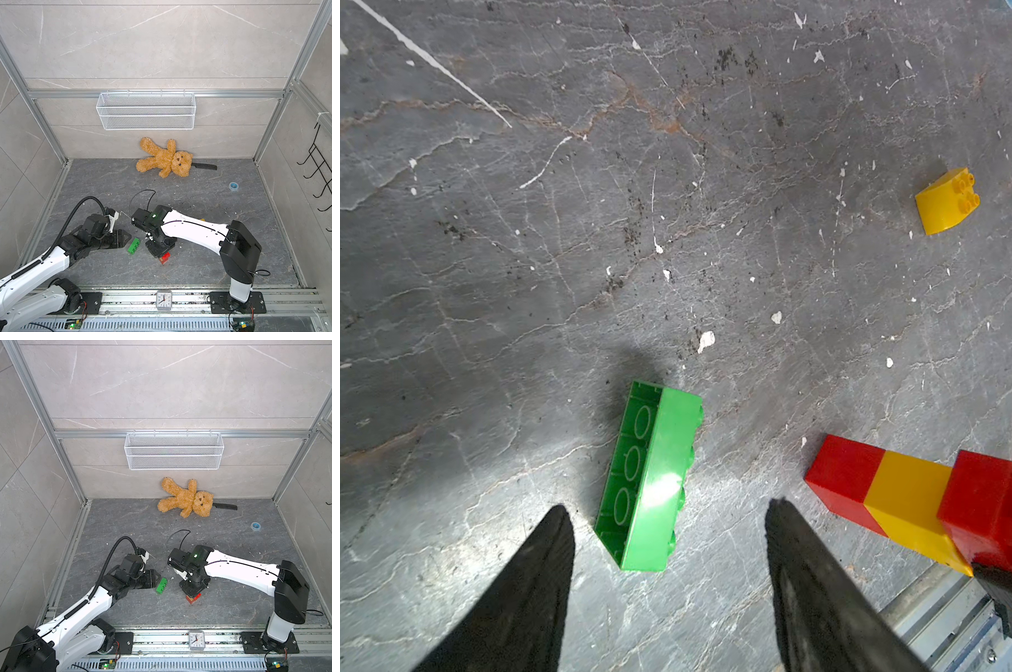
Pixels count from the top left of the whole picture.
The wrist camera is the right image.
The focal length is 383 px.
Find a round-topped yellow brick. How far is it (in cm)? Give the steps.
Location: (944, 202)
Edges: (919, 215), (974, 187)
Apparent size = sqrt((974 - 919)^2 + (215 - 187)^2) = 62 px
Physical size ≈ 5.0 cm
Distance = focal length * physical size / apparent size = 383 * 5.0 / 62 = 30.9 cm
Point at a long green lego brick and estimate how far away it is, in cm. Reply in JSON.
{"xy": [650, 479], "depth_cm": 14.4}
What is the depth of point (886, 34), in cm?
29.1
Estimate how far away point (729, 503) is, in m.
0.199
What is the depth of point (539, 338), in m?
0.157
